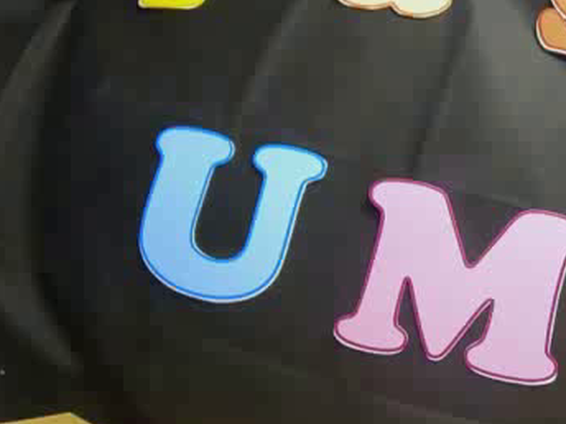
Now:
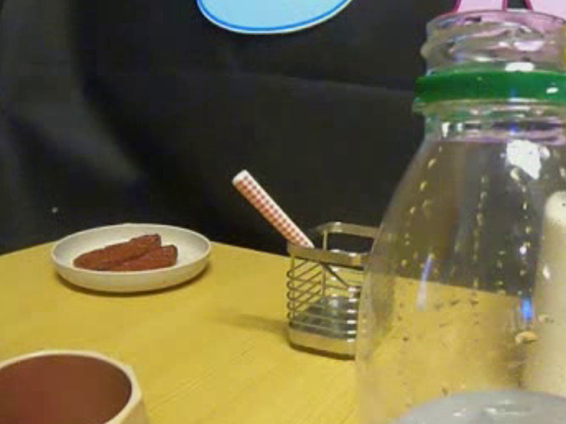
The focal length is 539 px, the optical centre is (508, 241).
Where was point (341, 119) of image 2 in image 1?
[253, 384]
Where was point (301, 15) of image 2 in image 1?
[226, 290]
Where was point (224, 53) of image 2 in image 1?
[160, 298]
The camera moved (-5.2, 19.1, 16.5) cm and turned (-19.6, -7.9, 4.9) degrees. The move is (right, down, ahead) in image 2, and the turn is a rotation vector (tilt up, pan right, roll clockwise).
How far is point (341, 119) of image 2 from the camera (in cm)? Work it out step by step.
Same point in image 1: (253, 384)
Lens distortion: too large to triangulate
Depth by eye ≈ 66.4 cm
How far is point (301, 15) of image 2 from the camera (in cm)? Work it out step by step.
Same point in image 1: (226, 290)
Lens distortion: too large to triangulate
Depth by eye ≈ 63.6 cm
